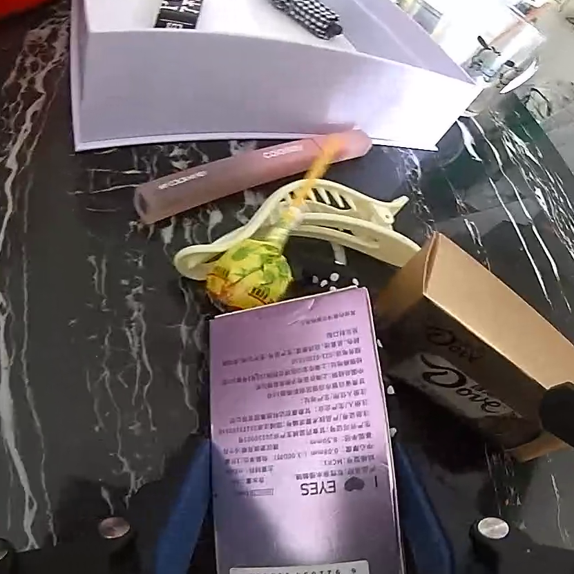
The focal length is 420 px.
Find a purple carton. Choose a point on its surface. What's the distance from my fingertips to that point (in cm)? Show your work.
Where the fingertips would meet: pixel (297, 446), depth: about 13.1 cm
Purple carton: pixel (306, 521), depth: about 10.1 cm
Ahead = object depth - fingertip depth = 10.1 - 13.1 = -3.0 cm
Right of the fingertips: about 0.2 cm
Down from the fingertips: about 1.2 cm
Straight-line distance = sqrt(ahead^2 + right^2 + down^2) = sqrt((-3.0)^2 + 0.2^2 + 1.2^2) = 3.2 cm
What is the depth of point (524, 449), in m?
0.161
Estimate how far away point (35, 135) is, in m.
0.146
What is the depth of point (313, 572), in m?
0.095
